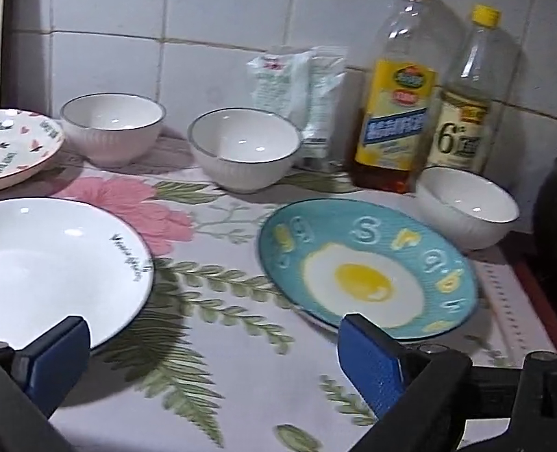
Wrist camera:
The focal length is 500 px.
How far is it from the white plate at (22, 277) over to the flowered cloth at (220, 379) in millimetres? Digits only.
Answer: 178
From the camera, how far is pixel (314, 379) in millimetres? Digits only.
Answer: 352
Of the blue fried-egg plate at (364, 270) and the flowered cloth at (220, 379), which has the smaller depth?
Answer: flowered cloth
Work out how far the packet at (296, 92) is from the camera's viewpoint. [millimetres] Digits only.
Answer: 590
How far does the white plate at (22, 277) lie from the point of view of this shot in millimetres? Digits only.
Answer: 367
Depth of pixel (542, 242) from the viewer in millimetres? Digits only.
Answer: 533
